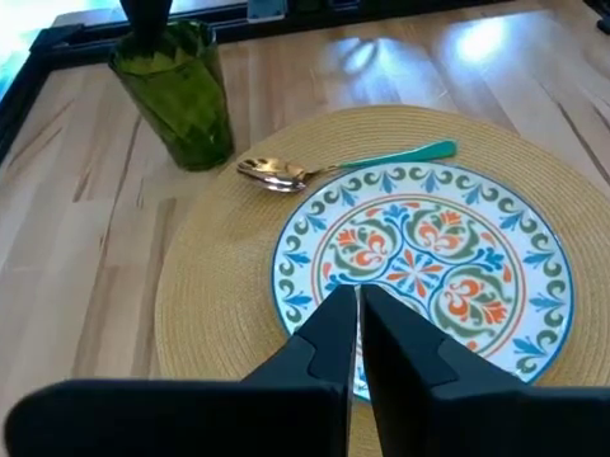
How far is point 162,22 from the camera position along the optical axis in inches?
13.57

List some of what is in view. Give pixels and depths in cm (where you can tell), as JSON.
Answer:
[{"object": "plate", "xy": [422, 269], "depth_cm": 29.2}, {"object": "glass", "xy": [179, 94]}, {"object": "spoon", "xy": [343, 166], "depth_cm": 36.9}]

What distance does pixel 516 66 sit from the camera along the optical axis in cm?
43.0

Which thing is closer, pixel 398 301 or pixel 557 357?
pixel 398 301

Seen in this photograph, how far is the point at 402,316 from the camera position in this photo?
8.3cm

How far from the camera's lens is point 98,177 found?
1.352ft

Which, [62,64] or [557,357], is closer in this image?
[557,357]

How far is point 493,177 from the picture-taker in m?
0.340

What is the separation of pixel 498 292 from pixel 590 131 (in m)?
0.204

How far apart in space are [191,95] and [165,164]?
9.3 centimetres

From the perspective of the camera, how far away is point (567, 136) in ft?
1.184

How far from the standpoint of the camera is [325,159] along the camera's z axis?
0.381 m

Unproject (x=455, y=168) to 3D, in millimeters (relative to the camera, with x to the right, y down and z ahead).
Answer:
(124, -49, 333)

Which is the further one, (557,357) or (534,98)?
(534,98)

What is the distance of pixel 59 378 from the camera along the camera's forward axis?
28.8 centimetres

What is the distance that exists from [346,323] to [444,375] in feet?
0.077

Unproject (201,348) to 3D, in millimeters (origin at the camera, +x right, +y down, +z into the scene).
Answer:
(-71, 82, 284)

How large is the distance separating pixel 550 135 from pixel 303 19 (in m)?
0.331
